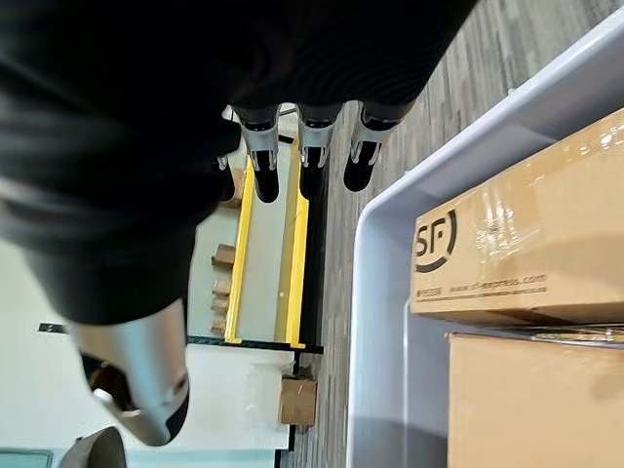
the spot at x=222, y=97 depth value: 5.6 centimetres
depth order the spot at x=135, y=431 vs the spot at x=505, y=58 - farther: the spot at x=505, y=58
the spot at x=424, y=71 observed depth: 7.8 centimetres
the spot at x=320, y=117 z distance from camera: 13.2 centimetres
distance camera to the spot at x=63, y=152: 4.8 centimetres
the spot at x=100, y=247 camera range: 5.5 centimetres
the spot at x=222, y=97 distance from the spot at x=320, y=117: 8.5 centimetres
